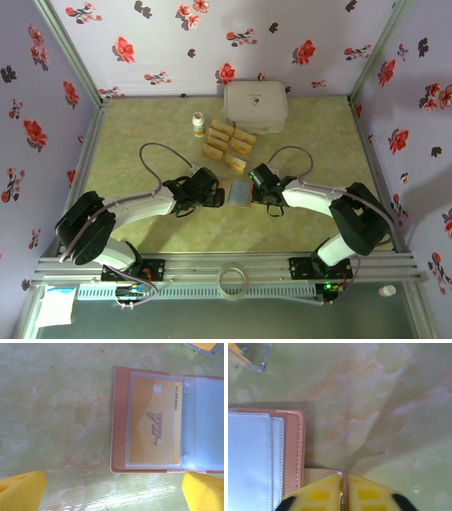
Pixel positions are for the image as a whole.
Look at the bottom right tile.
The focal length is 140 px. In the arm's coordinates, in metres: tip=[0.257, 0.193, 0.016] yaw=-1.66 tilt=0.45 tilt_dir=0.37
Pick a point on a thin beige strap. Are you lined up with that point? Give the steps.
Thin beige strap: pixel (319, 474)
Where the gripper would land: (345, 477)
Error right in the image: about -0.019 m
Error up in the image: about 0.000 m
Image right, in the arm's axes = (cos(yaw), sin(yaw)) = (cos(-1.66), sin(-1.66)) = (-0.089, -0.996)
Image up, in the arm's axes = (-sin(yaw), cos(yaw)) = (0.996, -0.089)
Move = error right * image right + error up * image up = -0.019 * (-0.089, -0.996) + 0.000 * (0.996, -0.089) = (0.002, 0.019) m
New position = tip + move = (0.257, 0.193) + (0.002, 0.019) = (0.259, 0.212) m
Length of the move = sqrt(0.002^2 + 0.019^2) = 0.019 m
Lined up (within 0.02 m)? 0.019 < 0.02, so yes
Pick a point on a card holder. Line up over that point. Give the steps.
Card holder: pixel (292, 448)
Where the gripper would land: (345, 477)
Error right in the image: about -0.034 m
Error up in the image: about 0.022 m
Image right, in the arm's axes = (cos(yaw), sin(yaw)) = (cos(-1.66), sin(-1.66)) = (-0.089, -0.996)
Image up, in the arm's axes = (-sin(yaw), cos(yaw)) = (0.996, -0.089)
Move = error right * image right + error up * image up = -0.034 * (-0.089, -0.996) + 0.022 * (0.996, -0.089) = (0.025, 0.032) m
New position = tip + move = (0.257, 0.193) + (0.025, 0.032) = (0.282, 0.225) m
Length of the move = sqrt(0.025^2 + 0.032^2) = 0.041 m
Already lined up (within 0.02 m)? 0.041 >= 0.02, so no
